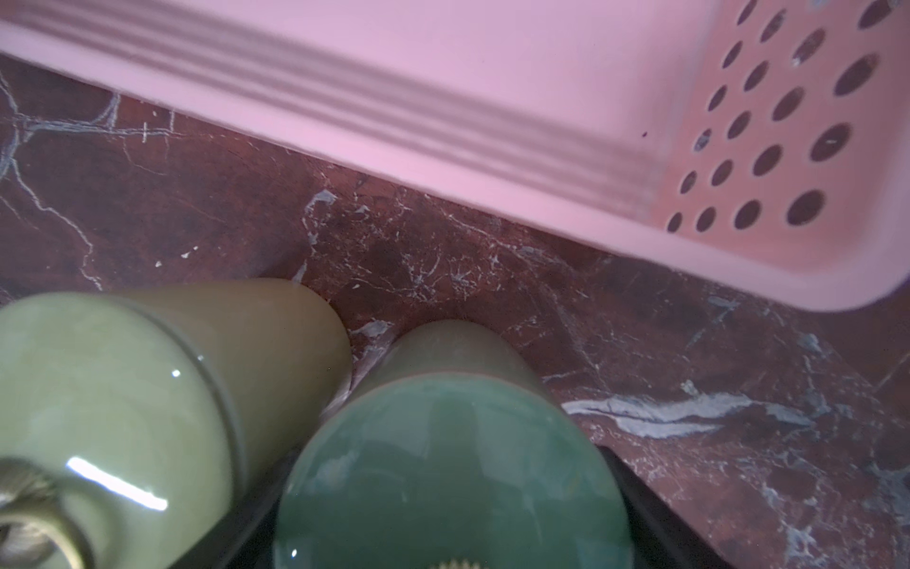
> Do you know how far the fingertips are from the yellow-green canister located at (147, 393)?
About 76 millimeters from the yellow-green canister located at (147, 393).
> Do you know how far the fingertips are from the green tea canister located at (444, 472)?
About 34 millimeters from the green tea canister located at (444, 472).
